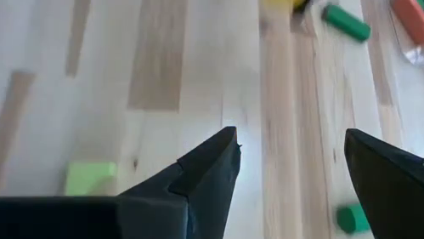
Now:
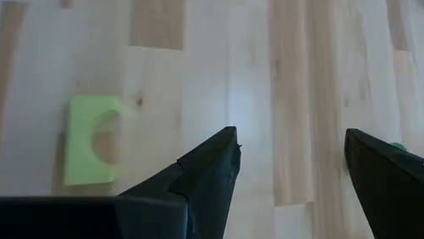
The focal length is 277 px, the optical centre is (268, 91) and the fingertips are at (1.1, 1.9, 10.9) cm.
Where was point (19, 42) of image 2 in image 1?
[24, 110]
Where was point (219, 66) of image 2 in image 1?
[212, 126]
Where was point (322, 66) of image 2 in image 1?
[311, 123]
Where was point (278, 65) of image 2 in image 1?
[269, 123]
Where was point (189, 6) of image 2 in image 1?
[185, 69]
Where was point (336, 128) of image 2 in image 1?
[325, 183]
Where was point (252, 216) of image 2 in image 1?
out of view
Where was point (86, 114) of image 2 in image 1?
[82, 181]
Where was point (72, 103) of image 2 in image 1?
[69, 171]
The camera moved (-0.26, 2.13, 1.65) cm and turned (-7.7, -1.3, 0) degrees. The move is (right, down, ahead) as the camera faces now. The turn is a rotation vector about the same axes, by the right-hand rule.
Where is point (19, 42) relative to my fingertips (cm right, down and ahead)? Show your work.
Same point in image 1: (24, 110)
Lens distortion: small
Corrected for the turn = (24, 110) rotated by (7.7, 1.3, 0) degrees = (35, 73)
Shift in y = 73 - 42 = 31 px
Pixels from centre = 73 - 91 = -18 px
Depth = (focal length * move down - pixels from centre * move ahead) / shift = (277 * 2.13 - (-18) * 1.65) / 31 = (590.01 - (-29.7)) / 31 = 619.71 / 31 = 20.0 cm
Right of the camera: about -18.3 cm
Down from the camera: about -3.6 cm
From the fingertips = (right, down, depth) - fingertips = (-18.3, -3.6, 20.0) - (1.1, 1.9, 10.9) = (-19.4, -5.5, 9.1) cm
Would closing now pinch that exact spot? no
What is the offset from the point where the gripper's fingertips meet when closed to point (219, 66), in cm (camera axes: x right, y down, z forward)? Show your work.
Same point in image 1: (212, 126)
Lens distortion: small
Corrected for the turn = (212, 126) rotated by (7.7, 1.3, 0) degrees = (219, 89)
Shift in y = 89 - 66 = 23 px
Pixels from centre = 89 - 91 = -2 px
Depth = (focal length * move down - pixels from centre * move ahead) / shift = (277 * 2.13 - (-2) * 1.65) / 23 = (590.01 - (-3.3)) / 23 = 593.31 / 23 = 25.8 cm
Right of the camera = (x - centre x) * depth / focal length = (219 - 268) * 25.8 / 277 = -4.6 cm
Down from the camera = (y - centre y) * depth / focal length = (66 - 91) * 25.8 / 277 = -2.3 cm
From the fingertips = (right, down, depth) - fingertips = (-4.6, -2.3, 25.8) - (1.1, 1.9, 10.9) = (-5.7, -4.2, 14.9) cm
Would closing now pinch that exact spot? no
